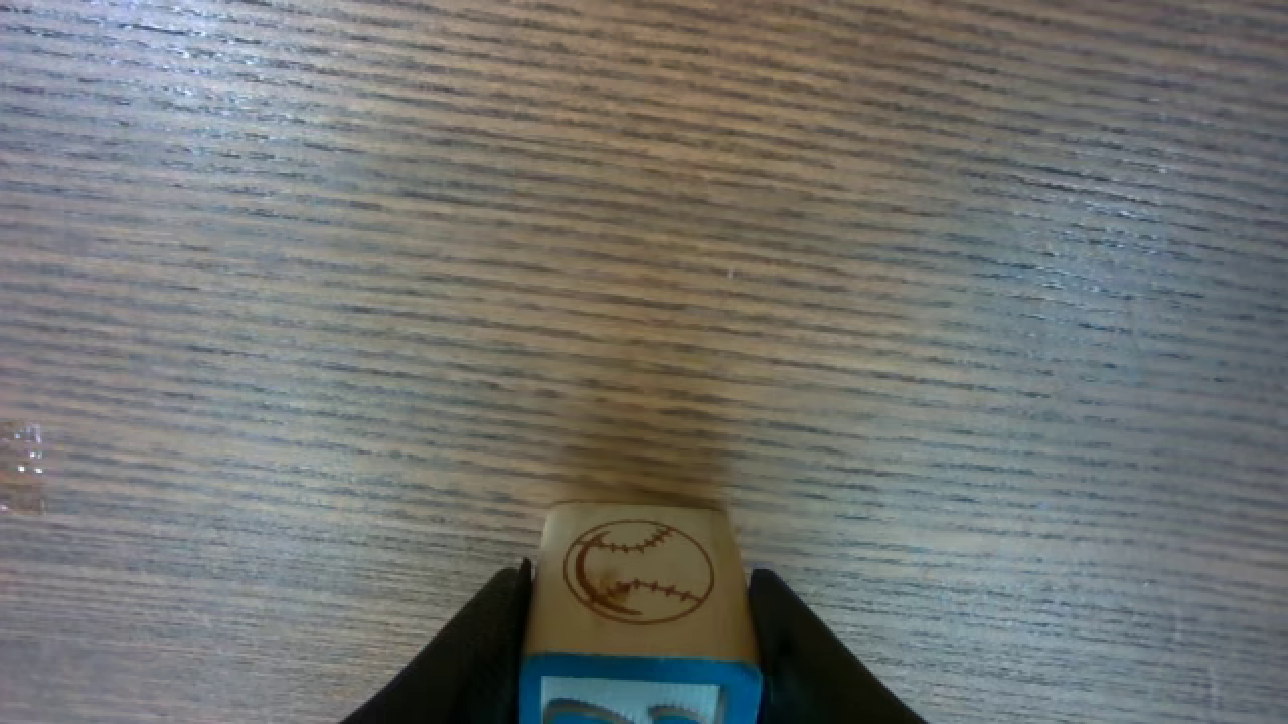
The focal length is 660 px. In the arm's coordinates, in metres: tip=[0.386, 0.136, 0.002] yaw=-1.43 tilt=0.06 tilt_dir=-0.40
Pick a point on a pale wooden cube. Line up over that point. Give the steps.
Pale wooden cube: pixel (640, 640)
Spot straight below the gripper: (636, 598)
Gap right in the image ≈ 0.000 m
Gap up in the image ≈ 0.008 m, after correcting for the viewing angle (in raw pixels, the point is below the landing spot)
Image right, in the arm's axes = (cos(yaw), sin(yaw)) = (cos(-1.43), sin(-1.43)) = (0.140, -0.990)
Image up, in the arm's axes = (-sin(yaw), cos(yaw)) = (0.990, 0.140)
Move = gap right · image right + gap up · image up = 0.000 · (0.140, -0.990) + 0.008 · (0.990, 0.140) = (0.008, 0.001) m
Goal = tip + move = (0.386, 0.136) + (0.008, 0.001) = (0.394, 0.137) m
Distance to move = √(0.008² + 0.001²) = 0.008 m
Already lined up (within 0.02 m)? 0.008 < 0.02, so yes
